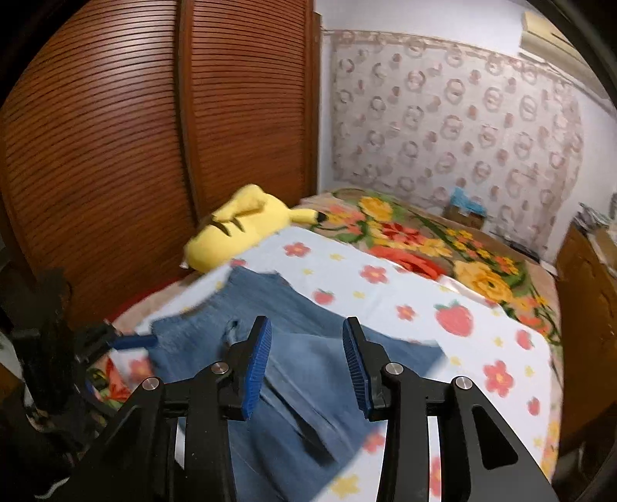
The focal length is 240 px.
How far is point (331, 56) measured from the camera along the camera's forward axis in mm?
1569

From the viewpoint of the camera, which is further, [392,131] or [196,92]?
[392,131]

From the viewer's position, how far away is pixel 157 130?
2.053 ft

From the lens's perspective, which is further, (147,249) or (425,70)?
(425,70)

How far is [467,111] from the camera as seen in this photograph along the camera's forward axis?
1.261 m

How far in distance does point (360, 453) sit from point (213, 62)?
117.2cm

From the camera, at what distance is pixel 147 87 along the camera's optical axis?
1.689 feet

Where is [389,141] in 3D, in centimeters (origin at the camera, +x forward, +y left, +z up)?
(172.8, -66.4, 97.4)

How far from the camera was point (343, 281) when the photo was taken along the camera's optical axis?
1.445 feet

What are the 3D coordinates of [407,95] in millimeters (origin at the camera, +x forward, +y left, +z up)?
(1462, -776, 1293)

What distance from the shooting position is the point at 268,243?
1.783ft

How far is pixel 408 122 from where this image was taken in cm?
156.9

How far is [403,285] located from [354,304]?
10.8 cm

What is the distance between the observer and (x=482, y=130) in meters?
1.262

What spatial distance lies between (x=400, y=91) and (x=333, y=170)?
3.130 feet

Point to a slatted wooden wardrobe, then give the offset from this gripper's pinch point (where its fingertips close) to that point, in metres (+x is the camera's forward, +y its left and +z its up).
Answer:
[134, 135], offset (0.435, 0.557, 0.448)

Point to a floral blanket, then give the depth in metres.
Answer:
(424, 239), 1.018 metres

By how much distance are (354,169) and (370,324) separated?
1904mm

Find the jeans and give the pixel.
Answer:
[309, 370]

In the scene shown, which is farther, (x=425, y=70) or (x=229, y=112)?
(x=425, y=70)
